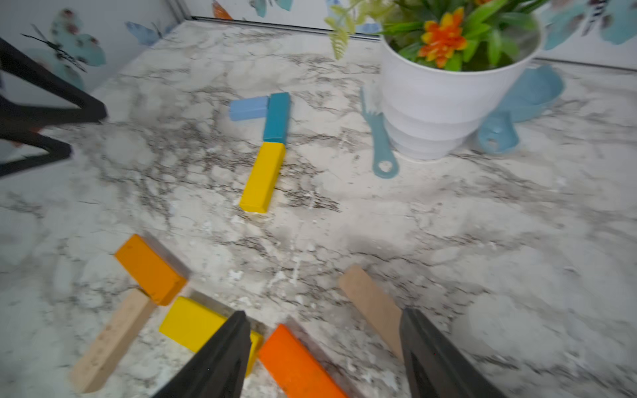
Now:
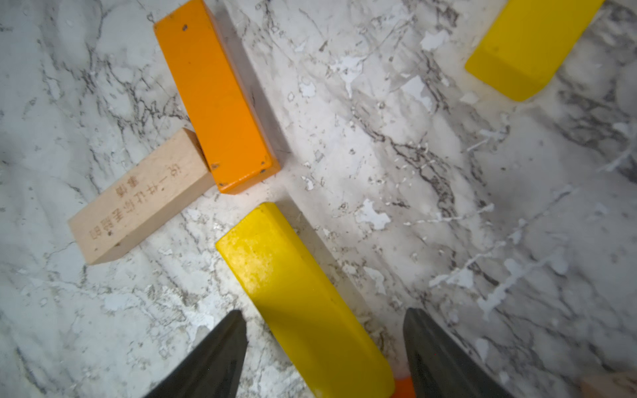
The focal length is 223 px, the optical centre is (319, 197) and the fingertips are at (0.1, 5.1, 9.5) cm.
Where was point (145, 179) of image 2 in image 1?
[116, 322]
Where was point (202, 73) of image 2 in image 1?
[140, 260]
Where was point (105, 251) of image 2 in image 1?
[93, 377]
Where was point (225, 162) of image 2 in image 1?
[156, 290]
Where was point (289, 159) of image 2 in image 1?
[190, 274]
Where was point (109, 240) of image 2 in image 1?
[95, 369]
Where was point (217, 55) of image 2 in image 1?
[147, 250]
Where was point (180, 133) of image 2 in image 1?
[132, 290]
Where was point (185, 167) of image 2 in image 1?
[137, 303]
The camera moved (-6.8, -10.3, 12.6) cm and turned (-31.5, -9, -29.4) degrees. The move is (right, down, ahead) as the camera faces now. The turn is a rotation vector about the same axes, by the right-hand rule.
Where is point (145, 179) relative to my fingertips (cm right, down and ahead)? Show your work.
In image 1: (116, 322)
Lens distortion: small, but non-square pixels can throw off triangulation
Depth by eye ≈ 10.6 cm
Right of the camera = (x − centre x) × depth ÷ focal length = (145 − 319) × 10.6 ÷ 223 = -8.3 cm
Down from the camera = (y − centre y) × depth ÷ focal length = (179 − 197) × 10.6 ÷ 223 = -0.9 cm
From the fingertips = (right, down, depth) − fingertips = (-8.3, -0.9, 10.6) − (0.1, 5.1, 9.5) = (-8.4, -6.0, 1.1) cm
Would closing now pinch that exact spot? no
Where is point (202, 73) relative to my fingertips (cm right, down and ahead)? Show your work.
In image 1: (140, 260)
Lens distortion: small, but non-square pixels can throw off triangulation
Depth by eye ≈ 10.4 cm
Right of the camera ≈ -5.5 cm
Down from the camera ≈ -5.4 cm
From the fingertips = (right, down, depth) − fingertips = (-5.5, -5.4, 10.4) − (0.1, 5.1, 9.5) = (-5.6, -10.5, 0.9) cm
Would closing now pinch that exact spot? no
